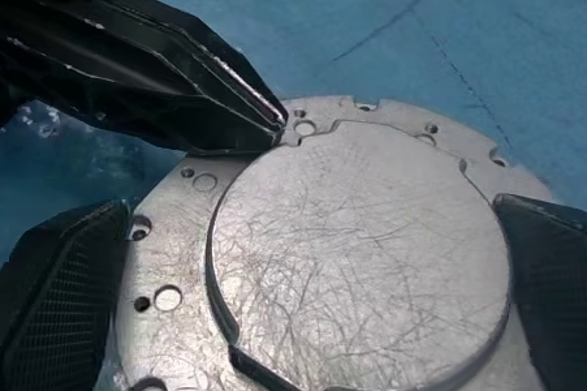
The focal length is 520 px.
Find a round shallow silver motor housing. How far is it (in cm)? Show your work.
Pixel: (318, 317)
Endpoints: (122, 283), (509, 283)
Span in the image = 509 - 122 = 387 px
True span ~ 6.7 cm
Distance = focal length * true span / span in the image = 520 * 6.7 / 387 = 9.0 cm
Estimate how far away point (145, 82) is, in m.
0.11
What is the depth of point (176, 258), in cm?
9.7
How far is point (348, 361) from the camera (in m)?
0.08
